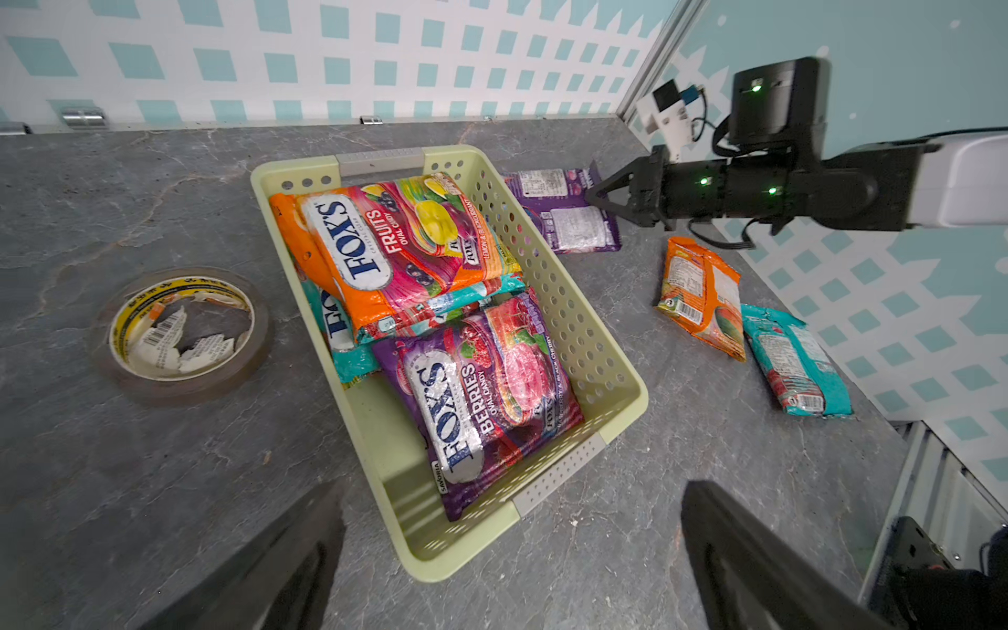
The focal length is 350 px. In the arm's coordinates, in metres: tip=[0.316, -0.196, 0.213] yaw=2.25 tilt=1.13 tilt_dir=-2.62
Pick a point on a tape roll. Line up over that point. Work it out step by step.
Tape roll: pixel (169, 285)
Spot straight below the gripper: (434, 544)
Offset right in the picture ≈ -0.213 m
Offset up in the picture ≈ 0.154 m
Picture right, in the arm's axes = (cos(yaw), sin(yaw)) = (cos(2.25), sin(2.25)) = (-0.628, 0.778)
Picture up, in the arm's axes = (-sin(yaw), cos(yaw)) = (-0.778, -0.628)
Move = offset right · picture right + offset up · picture up = -0.213 · (-0.628, 0.778) + 0.154 · (-0.778, -0.628) = (0.014, -0.262) m
New position = tip + move = (0.316, -0.196) + (0.014, -0.262) = (0.330, -0.458) m
Length of the move = √(0.014² + (-0.262)²) = 0.262 m
Lined up already (within 0.02 m)? 0.262 ≥ 0.02, so no
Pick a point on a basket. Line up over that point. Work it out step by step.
Basket: pixel (379, 425)
Spot straight below the gripper: (434, 544)
Offset right in the picture ≈ -0.042 m
Offset up in the picture ≈ 0.078 m
Picture right, in the arm's axes = (cos(yaw), sin(yaw)) = (cos(2.25), sin(2.25)) = (-0.628, 0.778)
Picture up, in the arm's axes = (-sin(yaw), cos(yaw)) = (-0.778, -0.628)
Move = offset right · picture right + offset up · picture up = -0.042 · (-0.628, 0.778) + 0.078 · (-0.778, -0.628) = (-0.034, -0.082) m
New position = tip + move = (0.316, -0.196) + (-0.034, -0.082) = (0.282, -0.278) m
Length of the move = √((-0.034)² + (-0.082)²) = 0.089 m
Lined up already (within 0.02 m)? 0.089 ≥ 0.02, so no
